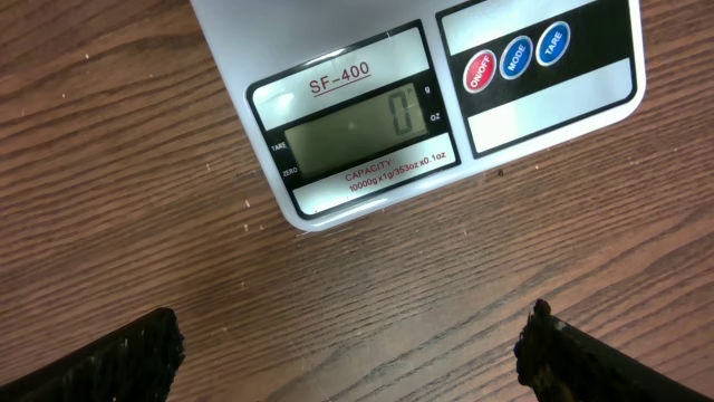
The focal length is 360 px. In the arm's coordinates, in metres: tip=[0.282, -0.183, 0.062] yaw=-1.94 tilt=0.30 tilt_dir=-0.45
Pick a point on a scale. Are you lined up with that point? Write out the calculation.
Scale: pixel (397, 94)
Where the gripper would land: (352, 252)
Error right in the image ≈ 0.016 m
Error up in the image ≈ 0.066 m
Image right, in the arm's axes = (cos(yaw), sin(yaw)) = (cos(-1.94), sin(-1.94)) = (-0.361, -0.933)
Image up, in the arm's axes = (-sin(yaw), cos(yaw)) = (0.933, -0.361)
Move = error right × image right + error up × image up = 0.016 × (-0.361, -0.933) + 0.066 × (0.933, -0.361) = (0.056, -0.039) m
Goal = tip + move = (0.282, -0.183) + (0.056, -0.039) = (0.338, -0.222) m
Length of the move = √(0.056² + (-0.039)²) = 0.068 m
Lined up (within 0.02 m)? 0.068 ≥ 0.02, so no
